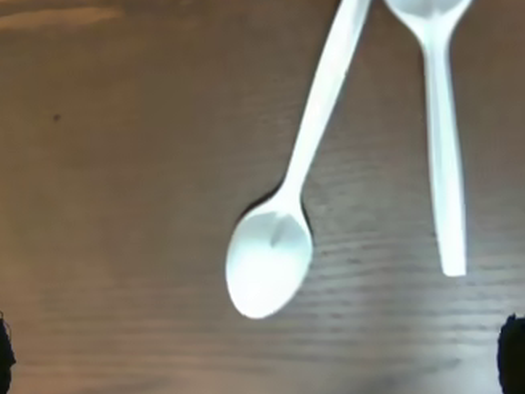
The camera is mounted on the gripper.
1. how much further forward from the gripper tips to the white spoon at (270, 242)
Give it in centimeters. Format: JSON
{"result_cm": 12.0}
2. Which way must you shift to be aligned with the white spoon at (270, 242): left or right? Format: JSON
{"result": "right"}
